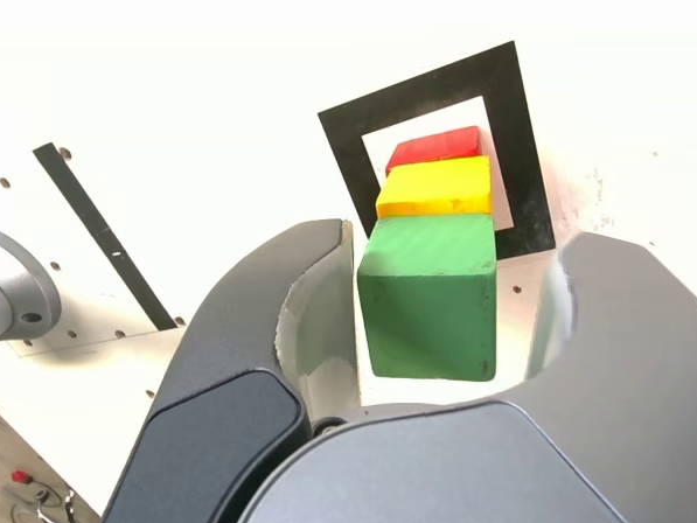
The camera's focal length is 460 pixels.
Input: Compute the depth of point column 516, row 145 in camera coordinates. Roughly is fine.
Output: In camera coordinates, point column 516, row 145 has a depth of 22 cm.
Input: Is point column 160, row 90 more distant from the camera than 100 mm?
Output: Yes.
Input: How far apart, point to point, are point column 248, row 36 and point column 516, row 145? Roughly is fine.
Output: The 3D distance between point column 248, row 36 and point column 516, row 145 comes to 14 cm.
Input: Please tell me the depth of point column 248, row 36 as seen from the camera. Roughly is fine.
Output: The range from the camera to point column 248, row 36 is 22 cm.
